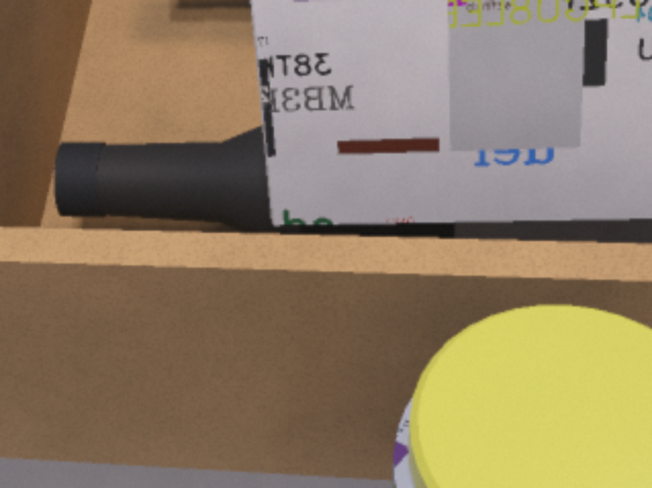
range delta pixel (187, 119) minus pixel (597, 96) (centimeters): 19.2
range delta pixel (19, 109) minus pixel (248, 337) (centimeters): 9.7
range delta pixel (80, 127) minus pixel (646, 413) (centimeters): 24.9
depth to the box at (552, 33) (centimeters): 39.7
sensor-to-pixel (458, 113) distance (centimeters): 41.2
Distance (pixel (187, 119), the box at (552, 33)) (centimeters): 23.7
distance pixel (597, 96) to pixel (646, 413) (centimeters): 10.4
